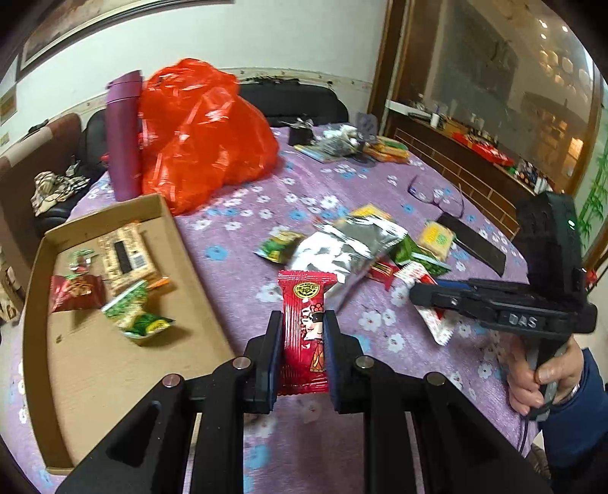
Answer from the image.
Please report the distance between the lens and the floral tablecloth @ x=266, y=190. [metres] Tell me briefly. Depth: 0.369 meters.
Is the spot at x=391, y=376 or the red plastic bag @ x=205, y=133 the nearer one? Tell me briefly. The spot at x=391, y=376.
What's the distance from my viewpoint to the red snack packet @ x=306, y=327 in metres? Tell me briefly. 0.110 meters from the camera.
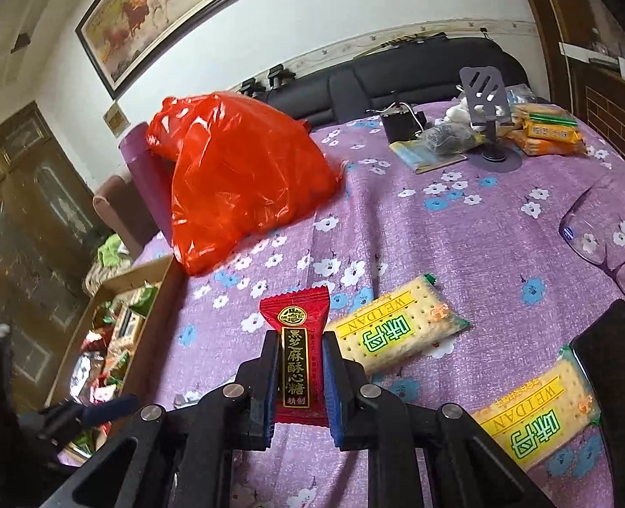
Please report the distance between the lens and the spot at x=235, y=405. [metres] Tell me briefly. Depth: 0.067 meters.
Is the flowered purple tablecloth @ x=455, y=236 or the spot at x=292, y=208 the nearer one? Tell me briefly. The flowered purple tablecloth @ x=455, y=236.
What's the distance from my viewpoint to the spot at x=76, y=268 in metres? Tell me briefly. 2.372 meters from the camera.
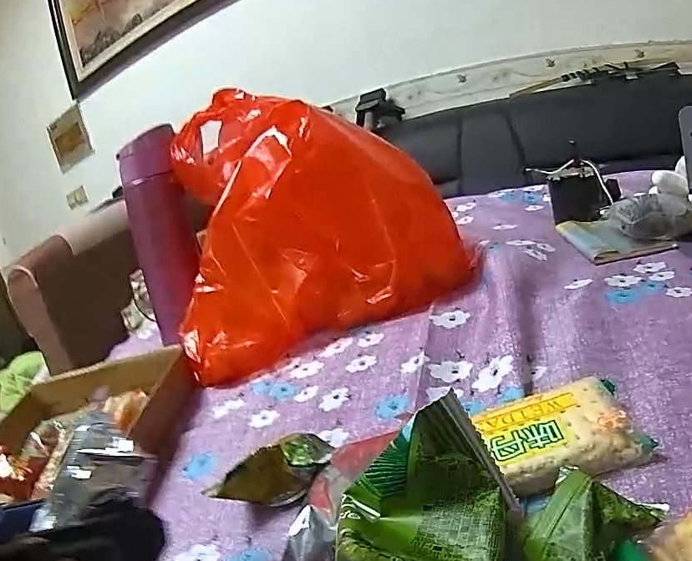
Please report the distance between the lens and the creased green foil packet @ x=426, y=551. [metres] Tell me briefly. Depth: 0.087 meters.
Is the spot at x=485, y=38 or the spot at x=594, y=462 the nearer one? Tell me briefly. The spot at x=594, y=462.
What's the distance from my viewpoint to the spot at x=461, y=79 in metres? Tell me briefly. 1.706 meters from the camera.
